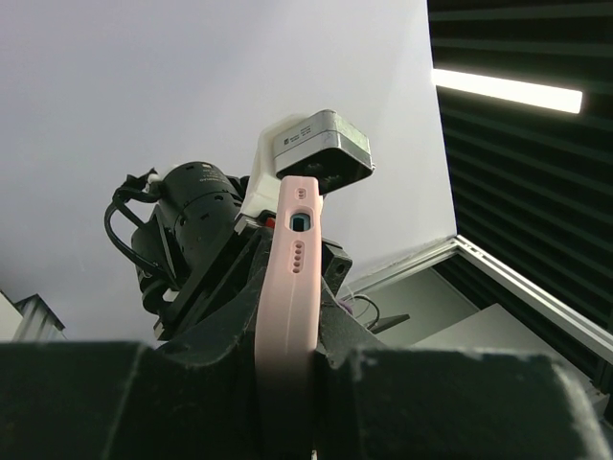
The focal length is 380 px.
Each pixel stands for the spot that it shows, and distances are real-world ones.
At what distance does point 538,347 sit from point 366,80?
262.1cm

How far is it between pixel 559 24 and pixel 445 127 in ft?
3.384

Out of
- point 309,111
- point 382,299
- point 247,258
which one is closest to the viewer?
point 247,258

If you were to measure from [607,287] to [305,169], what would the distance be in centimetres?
251.4

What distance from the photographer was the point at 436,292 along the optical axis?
3409 millimetres

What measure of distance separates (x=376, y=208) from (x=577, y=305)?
2.077 m

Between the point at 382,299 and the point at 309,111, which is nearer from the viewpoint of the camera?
the point at 309,111

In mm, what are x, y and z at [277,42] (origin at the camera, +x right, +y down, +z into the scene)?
(-48, -340, 665)

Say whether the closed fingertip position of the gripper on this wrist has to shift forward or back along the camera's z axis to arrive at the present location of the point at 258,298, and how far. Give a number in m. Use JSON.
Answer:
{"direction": "back", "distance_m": 0.040}

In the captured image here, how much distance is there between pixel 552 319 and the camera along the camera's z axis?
2.365 feet

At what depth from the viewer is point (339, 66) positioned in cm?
72.1

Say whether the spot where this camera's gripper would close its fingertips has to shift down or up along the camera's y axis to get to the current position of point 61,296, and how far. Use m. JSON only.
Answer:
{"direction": "down", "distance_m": 0.104}

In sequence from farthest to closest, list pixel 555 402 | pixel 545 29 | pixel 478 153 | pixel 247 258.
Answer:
pixel 478 153, pixel 545 29, pixel 247 258, pixel 555 402

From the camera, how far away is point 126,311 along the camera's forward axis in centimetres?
78.6

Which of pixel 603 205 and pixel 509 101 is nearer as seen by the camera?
pixel 603 205

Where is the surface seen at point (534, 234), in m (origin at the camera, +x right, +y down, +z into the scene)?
(1.446, 0.000, 2.343)

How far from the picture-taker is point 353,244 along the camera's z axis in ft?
2.984

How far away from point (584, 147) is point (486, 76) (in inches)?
26.69

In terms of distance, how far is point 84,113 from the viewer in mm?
607

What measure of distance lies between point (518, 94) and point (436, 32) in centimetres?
88.9

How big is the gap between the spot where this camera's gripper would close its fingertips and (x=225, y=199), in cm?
12.5

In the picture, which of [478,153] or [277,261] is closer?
[277,261]

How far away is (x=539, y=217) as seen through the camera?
226.8 centimetres

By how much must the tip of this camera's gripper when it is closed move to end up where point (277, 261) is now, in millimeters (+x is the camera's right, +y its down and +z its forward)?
(-2, -10, -50)

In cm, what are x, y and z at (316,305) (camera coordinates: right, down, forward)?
(0.3, 1.6, 8.7)

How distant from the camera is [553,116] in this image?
77.81 inches

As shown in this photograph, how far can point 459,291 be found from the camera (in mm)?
3362
